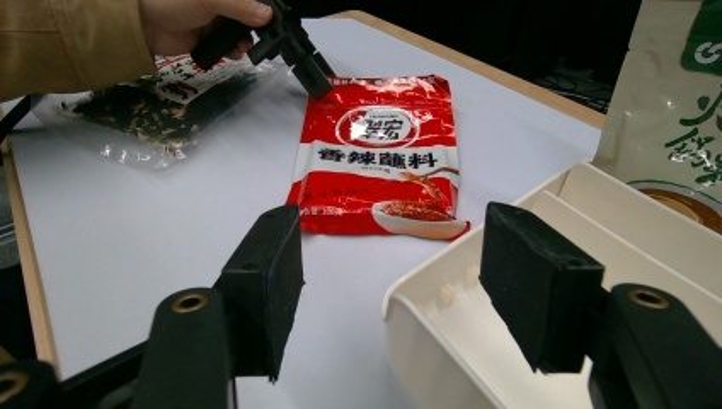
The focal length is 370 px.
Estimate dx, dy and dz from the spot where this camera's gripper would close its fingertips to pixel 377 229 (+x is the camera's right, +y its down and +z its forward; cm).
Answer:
(0.4, 1.3, 17.6)

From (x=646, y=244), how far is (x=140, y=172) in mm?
409

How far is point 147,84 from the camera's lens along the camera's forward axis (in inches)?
16.07

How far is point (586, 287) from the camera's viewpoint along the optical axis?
2.73 inches

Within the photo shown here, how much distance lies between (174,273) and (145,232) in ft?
0.176

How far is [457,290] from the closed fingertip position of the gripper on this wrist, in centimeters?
15.2

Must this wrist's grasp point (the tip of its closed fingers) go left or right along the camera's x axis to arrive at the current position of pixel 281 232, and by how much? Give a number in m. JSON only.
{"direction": "left", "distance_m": 0.027}

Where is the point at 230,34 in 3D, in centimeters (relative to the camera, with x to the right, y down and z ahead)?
(-12.8, -16.8, 36.4)

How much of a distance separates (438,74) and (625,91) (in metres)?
0.273

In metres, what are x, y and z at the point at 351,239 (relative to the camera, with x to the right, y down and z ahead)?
(-0.007, 0.027, 0.288)

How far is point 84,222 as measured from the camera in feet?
0.984

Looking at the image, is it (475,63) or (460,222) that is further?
(475,63)

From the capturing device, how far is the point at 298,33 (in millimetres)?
397

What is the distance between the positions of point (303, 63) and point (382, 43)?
24.9cm

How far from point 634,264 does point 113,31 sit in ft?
1.415

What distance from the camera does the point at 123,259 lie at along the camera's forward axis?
274 millimetres

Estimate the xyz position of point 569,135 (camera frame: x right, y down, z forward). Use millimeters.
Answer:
(223, -73, 393)

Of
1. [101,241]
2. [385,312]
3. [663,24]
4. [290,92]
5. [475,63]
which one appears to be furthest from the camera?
[475,63]

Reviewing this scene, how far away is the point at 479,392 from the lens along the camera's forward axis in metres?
0.133

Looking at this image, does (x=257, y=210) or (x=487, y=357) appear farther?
(x=257, y=210)

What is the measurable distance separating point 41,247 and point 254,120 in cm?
22.0

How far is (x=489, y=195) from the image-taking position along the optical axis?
326 millimetres

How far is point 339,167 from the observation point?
0.329m

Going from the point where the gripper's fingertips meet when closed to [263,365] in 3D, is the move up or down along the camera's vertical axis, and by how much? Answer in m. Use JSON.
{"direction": "down", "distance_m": 0.026}

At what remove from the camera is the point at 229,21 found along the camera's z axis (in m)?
0.358

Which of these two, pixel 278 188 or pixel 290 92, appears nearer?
pixel 278 188

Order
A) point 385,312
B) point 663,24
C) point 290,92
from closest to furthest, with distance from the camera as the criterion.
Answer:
point 385,312, point 663,24, point 290,92
